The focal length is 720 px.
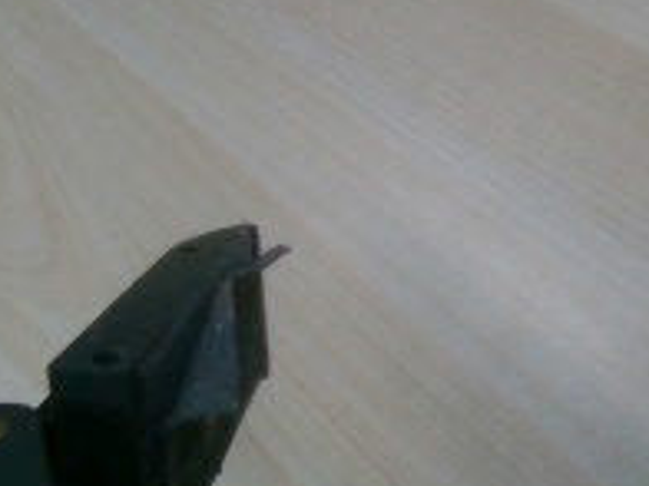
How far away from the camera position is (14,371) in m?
0.17

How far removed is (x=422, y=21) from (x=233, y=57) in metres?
0.05

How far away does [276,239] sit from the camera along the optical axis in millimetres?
164

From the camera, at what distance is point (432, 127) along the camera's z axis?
0.542 feet

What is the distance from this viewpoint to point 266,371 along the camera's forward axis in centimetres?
10.9

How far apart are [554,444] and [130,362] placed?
83 mm

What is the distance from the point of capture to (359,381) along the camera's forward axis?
0.14 m

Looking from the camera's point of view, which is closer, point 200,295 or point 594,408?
point 200,295

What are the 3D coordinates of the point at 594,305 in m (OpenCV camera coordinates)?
(0.052, 0.012, 0.133)

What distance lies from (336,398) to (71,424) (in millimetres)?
77

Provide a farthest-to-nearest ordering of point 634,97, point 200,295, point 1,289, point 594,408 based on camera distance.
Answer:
1. point 1,289
2. point 634,97
3. point 594,408
4. point 200,295

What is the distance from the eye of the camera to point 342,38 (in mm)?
188

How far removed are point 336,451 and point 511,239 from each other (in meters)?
0.05

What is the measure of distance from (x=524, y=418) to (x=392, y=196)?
0.06 m

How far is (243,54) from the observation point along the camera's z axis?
0.20 m

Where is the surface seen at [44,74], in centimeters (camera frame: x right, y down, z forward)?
(-7.7, -4.8, 21.7)

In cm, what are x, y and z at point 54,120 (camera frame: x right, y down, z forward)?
(-7.0, -3.3, 20.6)

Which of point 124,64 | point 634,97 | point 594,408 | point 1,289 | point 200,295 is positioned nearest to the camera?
point 200,295

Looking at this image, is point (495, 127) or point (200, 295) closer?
point (200, 295)

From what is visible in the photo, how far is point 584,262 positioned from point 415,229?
0.120ft

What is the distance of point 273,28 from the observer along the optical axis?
0.20 metres

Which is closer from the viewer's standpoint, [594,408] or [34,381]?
[594,408]

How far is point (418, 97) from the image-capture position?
0.17m
